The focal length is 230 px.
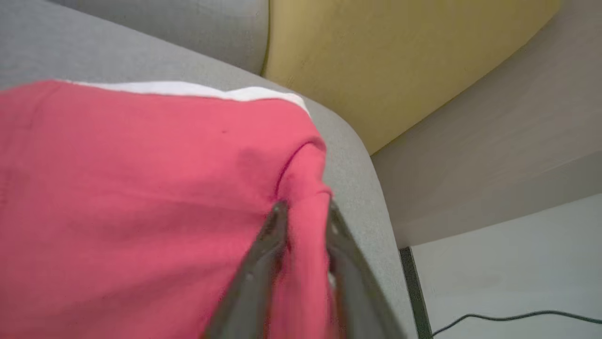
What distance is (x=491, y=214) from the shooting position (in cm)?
48.3

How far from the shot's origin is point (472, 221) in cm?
52.2

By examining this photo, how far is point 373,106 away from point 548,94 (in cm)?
24.9

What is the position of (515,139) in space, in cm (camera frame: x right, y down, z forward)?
(33.4, -7.7, 35.2)

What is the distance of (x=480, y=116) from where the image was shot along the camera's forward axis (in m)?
0.397

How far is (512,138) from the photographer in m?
0.356

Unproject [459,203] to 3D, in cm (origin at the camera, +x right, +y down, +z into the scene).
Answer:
(28.4, 2.7, 41.4)

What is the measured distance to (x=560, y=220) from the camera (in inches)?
18.13

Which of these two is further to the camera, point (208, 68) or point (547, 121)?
point (547, 121)

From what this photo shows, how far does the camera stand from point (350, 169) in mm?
286

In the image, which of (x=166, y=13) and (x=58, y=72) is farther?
(x=166, y=13)

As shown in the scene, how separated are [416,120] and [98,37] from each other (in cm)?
46.8

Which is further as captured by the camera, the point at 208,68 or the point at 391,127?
the point at 391,127

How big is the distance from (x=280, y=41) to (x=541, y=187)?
0.487m

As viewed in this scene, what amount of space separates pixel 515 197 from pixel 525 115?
140 mm

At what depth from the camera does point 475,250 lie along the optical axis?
1.952ft

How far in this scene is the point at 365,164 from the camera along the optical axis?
316 mm
